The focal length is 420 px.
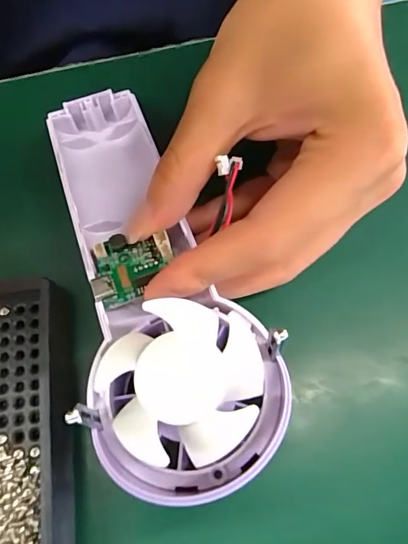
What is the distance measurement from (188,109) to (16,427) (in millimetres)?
130

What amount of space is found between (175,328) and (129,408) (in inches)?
1.08

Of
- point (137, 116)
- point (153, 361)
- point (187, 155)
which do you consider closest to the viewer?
point (153, 361)

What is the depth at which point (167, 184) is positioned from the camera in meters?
0.148

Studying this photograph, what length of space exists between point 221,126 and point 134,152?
6.1 centimetres

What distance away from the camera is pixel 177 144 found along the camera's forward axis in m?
0.148

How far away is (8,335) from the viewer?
0.162 m

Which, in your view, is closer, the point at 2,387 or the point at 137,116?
the point at 2,387

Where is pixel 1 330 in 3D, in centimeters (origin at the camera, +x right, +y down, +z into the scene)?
(-7.9, 2.3, 16.3)

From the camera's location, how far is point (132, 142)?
19.3 cm

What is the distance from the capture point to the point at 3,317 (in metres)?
0.165

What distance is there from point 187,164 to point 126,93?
7.9 centimetres

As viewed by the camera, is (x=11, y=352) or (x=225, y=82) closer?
(x=225, y=82)

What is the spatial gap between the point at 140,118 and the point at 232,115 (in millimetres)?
64

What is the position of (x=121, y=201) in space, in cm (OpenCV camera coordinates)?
(-3.7, -3.1, 18.5)

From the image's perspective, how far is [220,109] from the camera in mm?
140

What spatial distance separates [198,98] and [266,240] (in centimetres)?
5.9

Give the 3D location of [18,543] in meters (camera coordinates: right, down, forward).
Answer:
(-0.060, 0.088, 0.135)

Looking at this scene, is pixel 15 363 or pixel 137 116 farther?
pixel 137 116

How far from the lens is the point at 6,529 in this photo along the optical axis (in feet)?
0.449

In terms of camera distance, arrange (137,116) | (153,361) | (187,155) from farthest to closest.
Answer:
(137,116) > (187,155) > (153,361)

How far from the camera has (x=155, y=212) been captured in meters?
0.151

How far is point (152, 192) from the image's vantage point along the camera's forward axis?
15.4 centimetres
